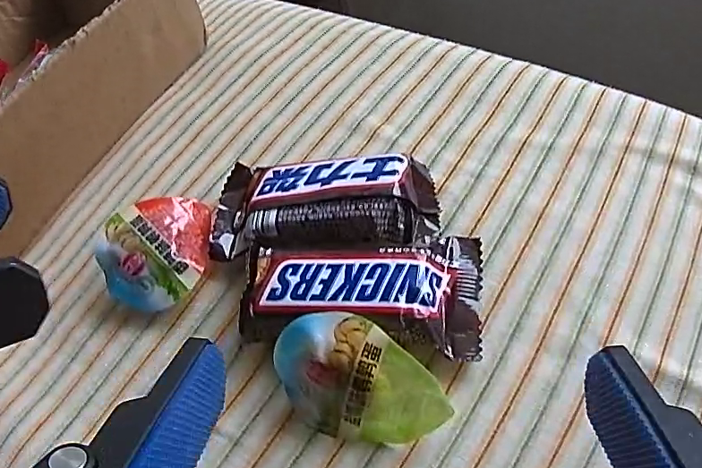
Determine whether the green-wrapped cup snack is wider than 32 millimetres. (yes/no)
yes
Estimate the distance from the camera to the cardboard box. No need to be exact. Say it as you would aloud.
two hundred twelve millimetres
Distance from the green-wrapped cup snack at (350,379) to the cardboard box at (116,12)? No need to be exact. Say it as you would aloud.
one hundred eighty-seven millimetres
